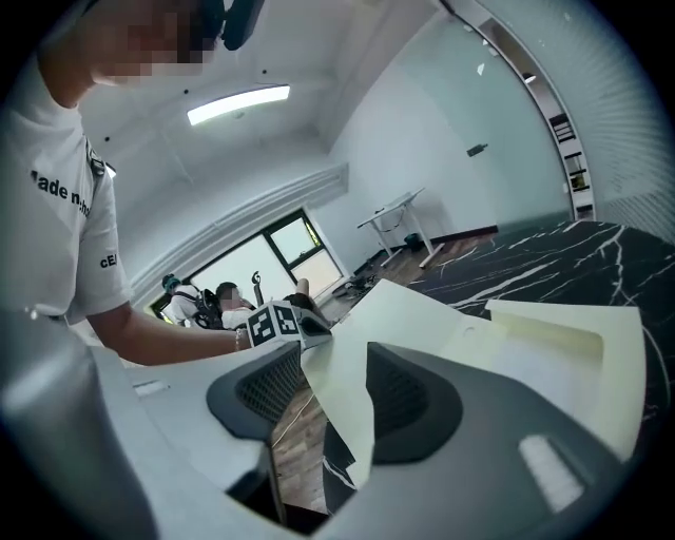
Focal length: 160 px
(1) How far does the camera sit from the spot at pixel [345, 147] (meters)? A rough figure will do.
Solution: about 2.57m
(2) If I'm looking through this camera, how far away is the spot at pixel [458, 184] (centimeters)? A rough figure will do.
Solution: about 154cm
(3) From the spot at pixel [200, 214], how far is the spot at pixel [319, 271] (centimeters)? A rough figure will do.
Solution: about 246cm
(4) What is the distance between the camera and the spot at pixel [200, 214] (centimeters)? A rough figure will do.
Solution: about 214cm
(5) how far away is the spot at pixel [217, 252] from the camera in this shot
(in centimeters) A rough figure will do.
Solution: about 244cm
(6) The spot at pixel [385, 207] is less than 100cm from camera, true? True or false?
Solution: false
